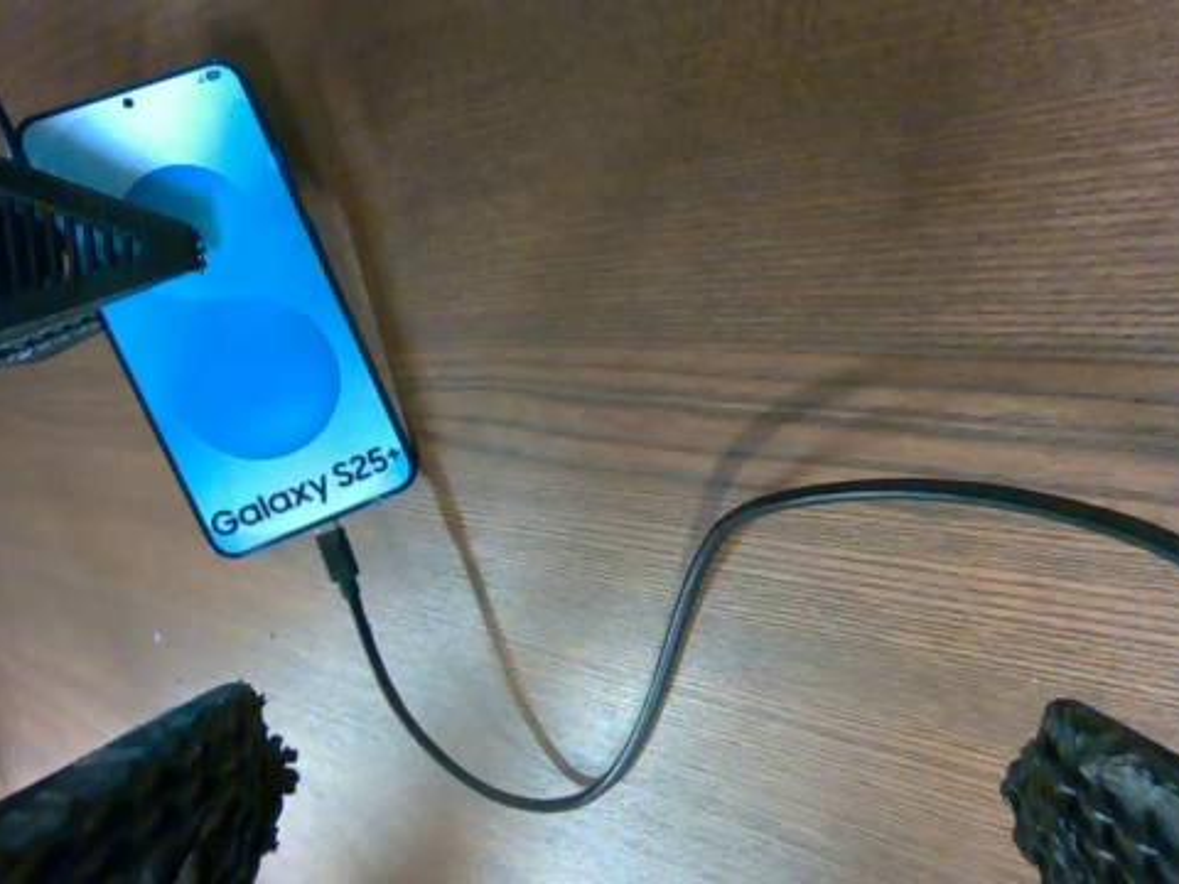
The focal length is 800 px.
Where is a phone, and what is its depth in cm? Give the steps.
Position in the image: (246, 359)
Opposite edges: (123, 89), (322, 522)
Apparent size = √((322 - 123)² + (522 - 89)²) = 477 px
Physical size ≈ 15.7 cm
Distance from the camera = focal length × physical size / apparent size = 800 × 15.7 / 477 = 26.3 cm
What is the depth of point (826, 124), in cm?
18.1
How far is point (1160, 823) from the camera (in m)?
0.07
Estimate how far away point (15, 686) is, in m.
0.68
